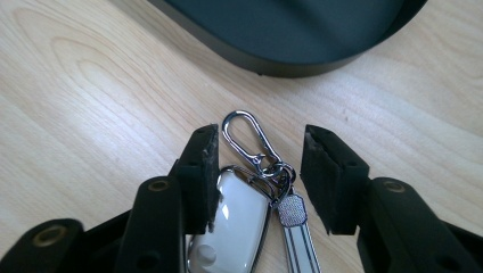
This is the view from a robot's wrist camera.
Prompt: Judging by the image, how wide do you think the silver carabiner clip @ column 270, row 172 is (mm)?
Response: Just about 19 millimeters.

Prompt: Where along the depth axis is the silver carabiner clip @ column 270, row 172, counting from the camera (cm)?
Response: The silver carabiner clip @ column 270, row 172 sits about 14.7 centimeters away.

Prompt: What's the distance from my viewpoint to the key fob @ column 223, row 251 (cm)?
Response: That's 13.7 centimeters.

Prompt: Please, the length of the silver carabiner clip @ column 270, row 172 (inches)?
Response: It measures roughly 1.8 inches.

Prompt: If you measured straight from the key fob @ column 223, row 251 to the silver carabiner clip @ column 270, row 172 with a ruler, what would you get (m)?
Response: roughly 0.052 meters

